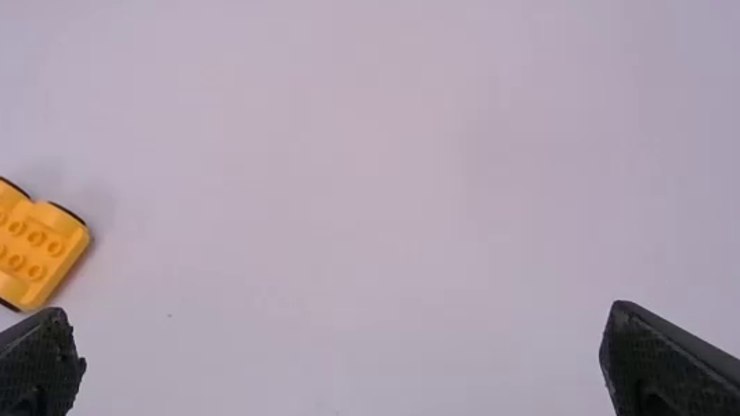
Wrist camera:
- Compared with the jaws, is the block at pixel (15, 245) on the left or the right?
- Left
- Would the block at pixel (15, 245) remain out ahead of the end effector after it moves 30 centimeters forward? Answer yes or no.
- No
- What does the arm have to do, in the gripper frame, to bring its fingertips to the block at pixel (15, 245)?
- 18.7 centimeters left, 12.0 centimeters down, 18.2 centimeters forward
